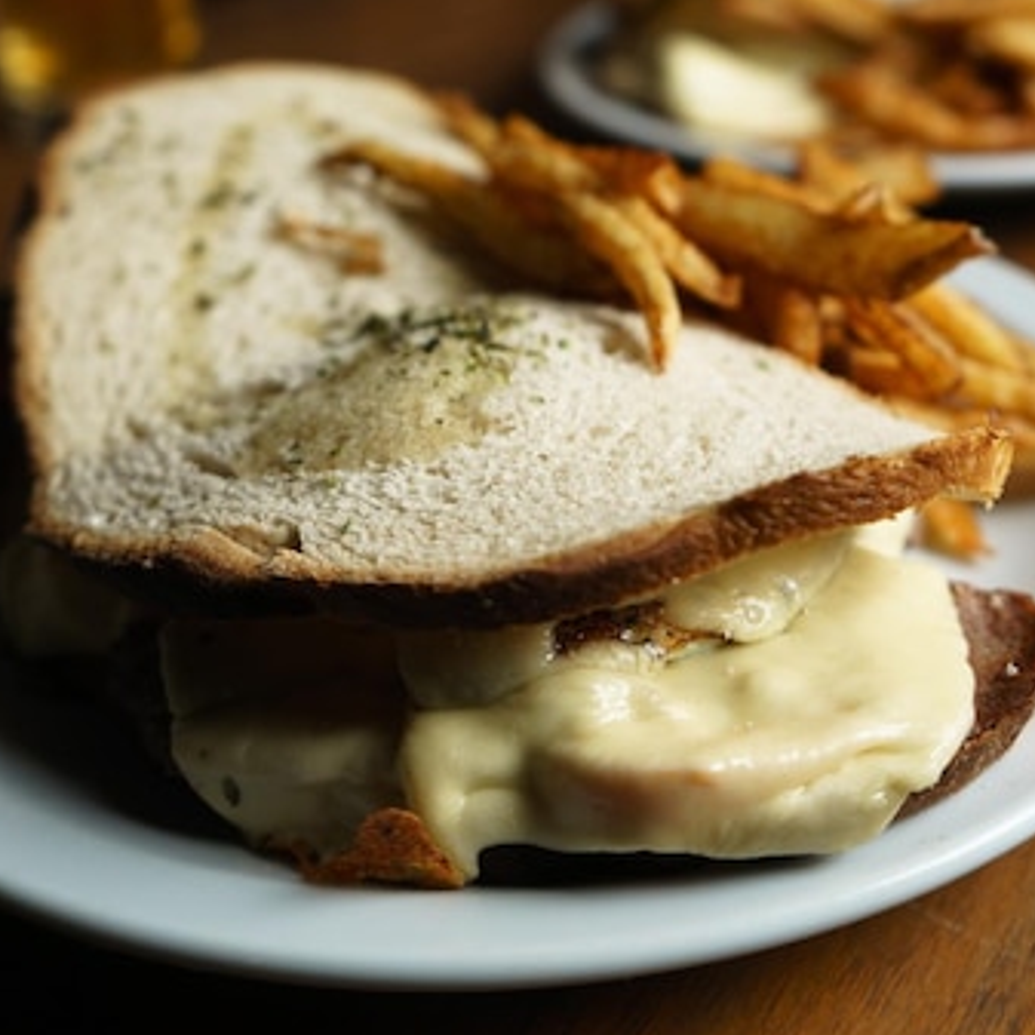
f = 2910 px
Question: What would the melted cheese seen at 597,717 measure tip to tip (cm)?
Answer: approx. 10.9 cm

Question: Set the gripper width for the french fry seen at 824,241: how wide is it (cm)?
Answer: approx. 1.1 cm

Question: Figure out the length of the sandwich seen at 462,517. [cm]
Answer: approx. 15.3 cm

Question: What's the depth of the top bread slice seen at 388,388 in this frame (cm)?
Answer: approx. 44.4 cm

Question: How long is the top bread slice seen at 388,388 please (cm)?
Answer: approx. 15.3 cm

